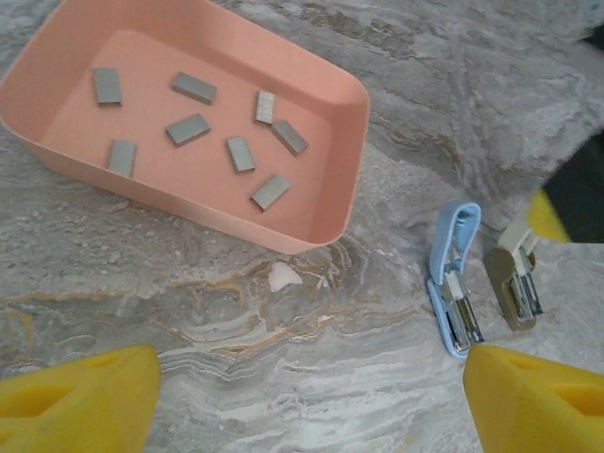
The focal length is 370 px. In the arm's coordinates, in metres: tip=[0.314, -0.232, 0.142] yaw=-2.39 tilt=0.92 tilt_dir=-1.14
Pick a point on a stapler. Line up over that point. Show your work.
Stapler: pixel (451, 283)
Going straight down, the gripper lands at: (223, 378)
Error right in the picture ≈ 0.151 m
Error up in the picture ≈ 0.062 m
Picture right, in the arm's axes = (cos(yaw), sin(yaw)) = (cos(-2.39), sin(-2.39)) = (-0.731, -0.683)
Picture up, in the arm's axes = (-sin(yaw), cos(yaw)) = (0.683, -0.731)
Move = error right × picture right + error up × picture up = 0.151 × (-0.731, -0.683) + 0.062 × (0.683, -0.731) = (-0.068, -0.148) m
Goal = tip + move = (0.314, -0.232) + (-0.068, -0.148) = (0.246, -0.380) m
Distance to move = √((-0.068)² + (-0.148)²) = 0.163 m
Lined up to begin with (within 0.02 m)? 0.163 ≥ 0.02, so no
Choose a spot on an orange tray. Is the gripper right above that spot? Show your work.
Orange tray: pixel (350, 179)
Going straight down, the gripper lands at: (223, 378)
Error right in the picture ≈ 0.061 m
Error up in the picture ≈ 0.113 m
Picture right, in the arm's axes = (cos(yaw), sin(yaw)) = (cos(-2.39), sin(-2.39)) = (-0.731, -0.683)
Picture up, in the arm's axes = (-sin(yaw), cos(yaw)) = (0.683, -0.731)
Move = error right × picture right + error up × picture up = 0.061 × (-0.731, -0.683) + 0.113 × (0.683, -0.731) = (0.033, -0.124) m
Goal = tip + move = (0.314, -0.232) + (0.033, -0.124) = (0.347, -0.356) m
Distance to move = √(0.033² + (-0.124)²) = 0.128 m
Lined up (within 0.02 m)? 0.128 ≥ 0.02, so no
